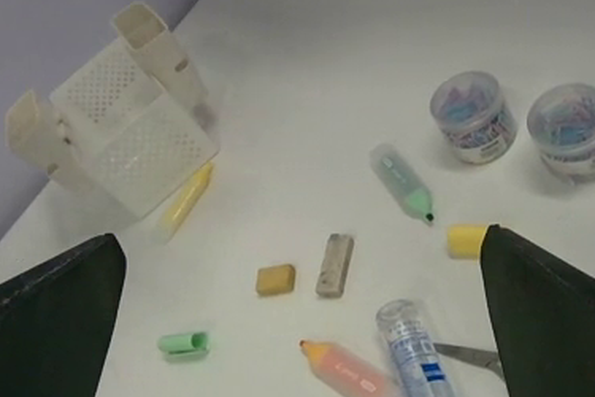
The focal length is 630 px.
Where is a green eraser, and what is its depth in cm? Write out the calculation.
Pixel: (191, 343)
Opposite edges: (157, 343), (208, 343)
Apparent size = 208 - 157 = 51 px
Physical size ≈ 4.6 cm
Depth = focal length * physical size / apparent size = 630 * 4.6 / 51 = 56.8 cm
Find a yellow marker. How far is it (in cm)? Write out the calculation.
Pixel: (173, 216)
Opposite edges: (158, 237), (212, 164)
Apparent size = sqrt((212 - 158)^2 + (237 - 164)^2) = 91 px
Physical size ≈ 9.7 cm
Depth = focal length * physical size / apparent size = 630 * 9.7 / 91 = 67.2 cm
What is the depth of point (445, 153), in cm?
55.2
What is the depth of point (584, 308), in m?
0.09
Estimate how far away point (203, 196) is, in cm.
67.6
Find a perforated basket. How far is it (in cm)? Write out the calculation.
Pixel: (138, 142)
Opposite edges: (85, 167), (166, 94)
Apparent size = sqrt((166 - 85)^2 + (167 - 94)^2) = 109 px
Physical size ≈ 11.2 cm
Depth = focal length * physical size / apparent size = 630 * 11.2 / 109 = 64.7 cm
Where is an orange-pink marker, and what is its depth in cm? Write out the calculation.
Pixel: (357, 380)
Opposite edges: (341, 393), (363, 360)
Apparent size = sqrt((363 - 341)^2 + (393 - 360)^2) = 40 px
Physical size ≈ 2.8 cm
Depth = focal length * physical size / apparent size = 630 * 2.8 / 40 = 44.1 cm
